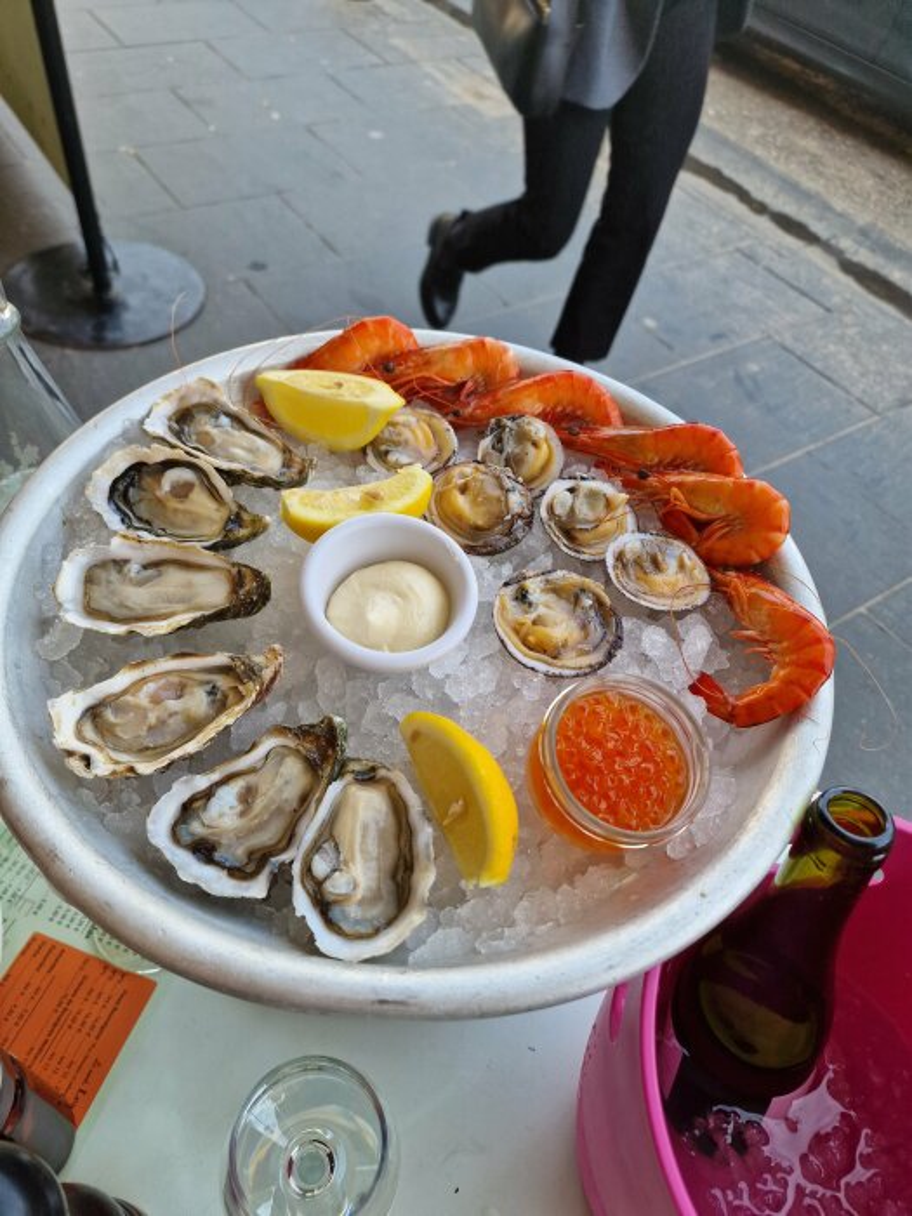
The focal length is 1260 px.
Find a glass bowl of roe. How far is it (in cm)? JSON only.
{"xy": [619, 763], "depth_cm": 48.6}
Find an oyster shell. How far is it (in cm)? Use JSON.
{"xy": [158, 711], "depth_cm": 50.2}
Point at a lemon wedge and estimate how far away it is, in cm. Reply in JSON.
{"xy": [464, 796], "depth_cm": 45.8}
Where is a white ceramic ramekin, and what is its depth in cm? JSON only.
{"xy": [372, 551], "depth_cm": 54.1}
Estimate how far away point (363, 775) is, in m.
0.480
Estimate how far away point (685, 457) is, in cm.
61.6
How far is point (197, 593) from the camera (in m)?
0.537
